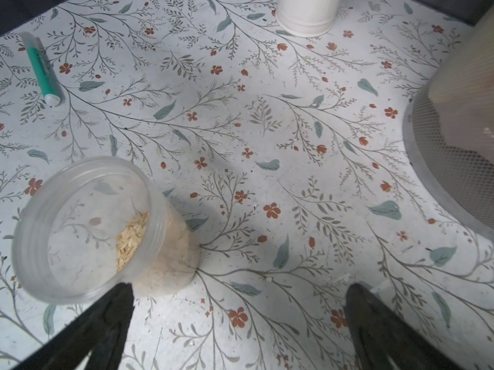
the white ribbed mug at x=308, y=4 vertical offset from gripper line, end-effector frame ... 145 millimeters up
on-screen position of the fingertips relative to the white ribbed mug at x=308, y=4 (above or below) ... below
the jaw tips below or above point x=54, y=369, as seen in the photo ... above
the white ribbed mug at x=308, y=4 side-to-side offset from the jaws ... 87 millimeters to the right
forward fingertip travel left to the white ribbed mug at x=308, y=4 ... 292 millimeters
